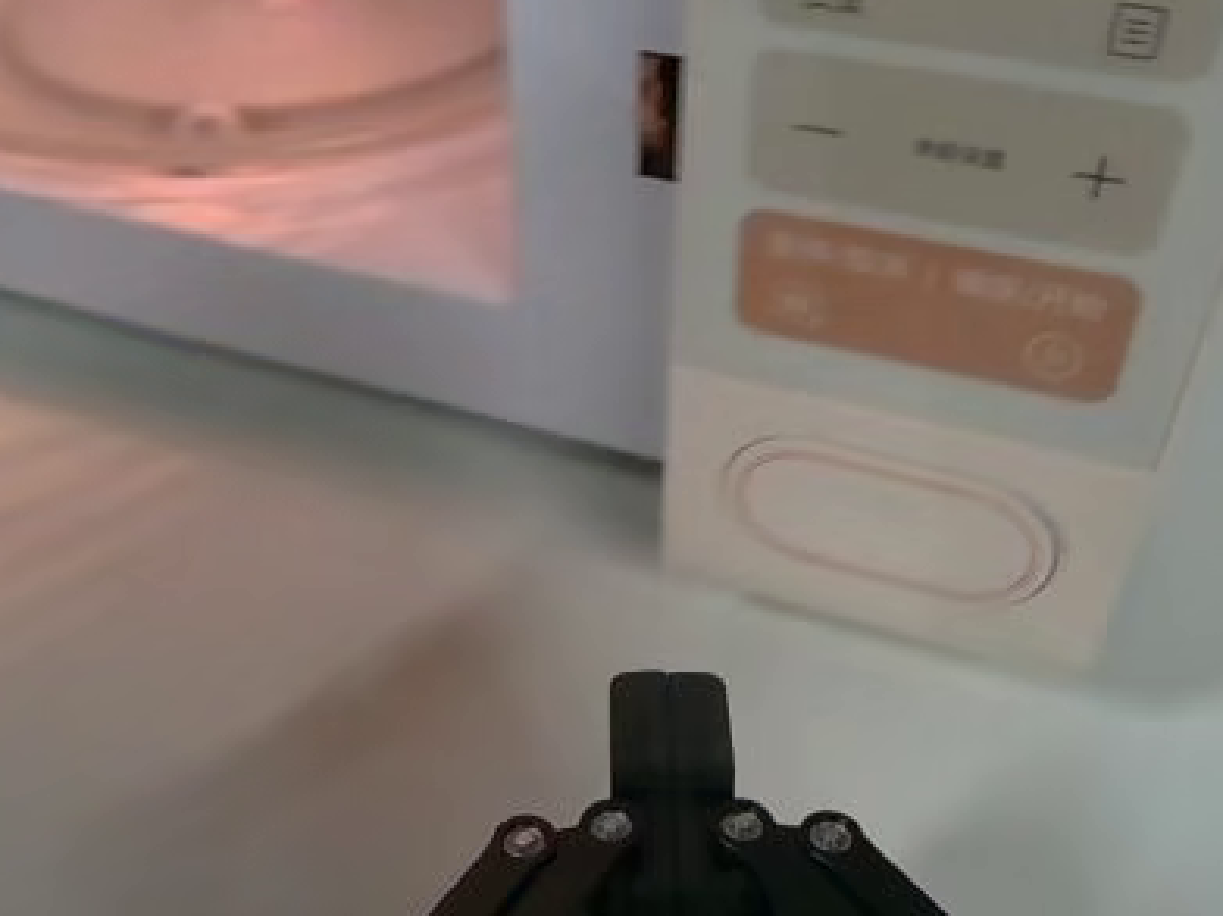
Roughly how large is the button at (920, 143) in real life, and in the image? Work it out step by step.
Actual size ~ 5.7 cm
Edge pixels: (755, 116), (1175, 186)
Size in the image = sqrt((1175 - 755)**2 + (186 - 116)**2) = 426 px
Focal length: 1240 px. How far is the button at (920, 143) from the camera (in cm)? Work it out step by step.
Depth = focal length * actual size / size in the image = 1240 * 5.7 / 426 = 16.6 cm
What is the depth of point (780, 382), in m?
0.204
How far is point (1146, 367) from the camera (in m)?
0.180
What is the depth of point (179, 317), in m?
0.295
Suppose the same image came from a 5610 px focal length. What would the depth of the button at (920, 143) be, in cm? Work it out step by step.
Depth = focal length * actual size / size in the image = 5610 * 5.7 / 426 = 75.1 cm
